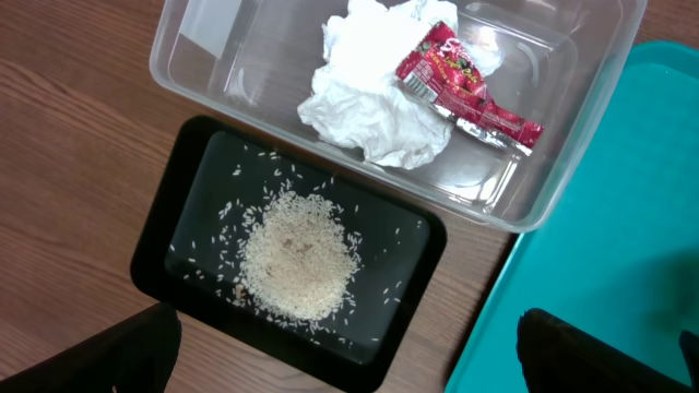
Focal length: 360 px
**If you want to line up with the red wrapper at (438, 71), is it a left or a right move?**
right

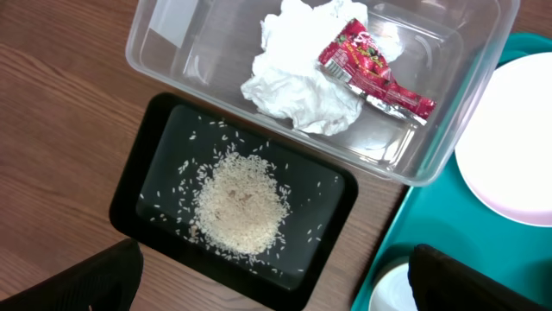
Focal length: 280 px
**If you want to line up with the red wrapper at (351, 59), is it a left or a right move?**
right

